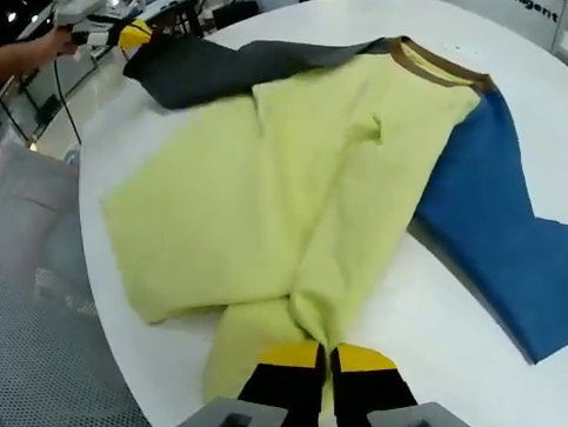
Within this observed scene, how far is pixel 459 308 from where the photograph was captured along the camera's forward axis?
0.364ft

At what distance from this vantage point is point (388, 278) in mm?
132

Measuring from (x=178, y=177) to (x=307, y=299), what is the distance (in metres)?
0.159

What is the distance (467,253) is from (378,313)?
69 mm

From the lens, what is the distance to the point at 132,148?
26.3cm

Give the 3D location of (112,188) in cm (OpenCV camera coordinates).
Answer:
(-19.7, -3.0, 23.3)

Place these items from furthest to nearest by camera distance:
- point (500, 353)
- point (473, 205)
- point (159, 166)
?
1. point (159, 166)
2. point (473, 205)
3. point (500, 353)

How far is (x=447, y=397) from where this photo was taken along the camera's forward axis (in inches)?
3.41

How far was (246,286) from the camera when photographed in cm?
13.1

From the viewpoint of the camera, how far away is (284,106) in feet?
0.728

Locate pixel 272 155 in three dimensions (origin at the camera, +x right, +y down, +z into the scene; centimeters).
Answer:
(-0.9, -4.3, 18.4)

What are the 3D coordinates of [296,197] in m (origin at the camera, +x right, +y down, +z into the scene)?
(0.008, -0.011, 0.163)

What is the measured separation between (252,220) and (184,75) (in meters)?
0.237

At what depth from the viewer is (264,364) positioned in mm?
82

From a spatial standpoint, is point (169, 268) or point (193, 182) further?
point (193, 182)

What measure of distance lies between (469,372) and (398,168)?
12.9cm

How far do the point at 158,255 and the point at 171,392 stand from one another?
0.319 feet

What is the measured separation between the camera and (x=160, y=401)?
118 millimetres

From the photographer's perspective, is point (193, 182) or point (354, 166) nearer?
point (354, 166)

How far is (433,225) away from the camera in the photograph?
13.5 cm

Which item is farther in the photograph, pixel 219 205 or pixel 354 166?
pixel 219 205

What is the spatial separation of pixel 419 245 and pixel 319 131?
118 millimetres

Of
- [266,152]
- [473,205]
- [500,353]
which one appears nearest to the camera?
[500,353]
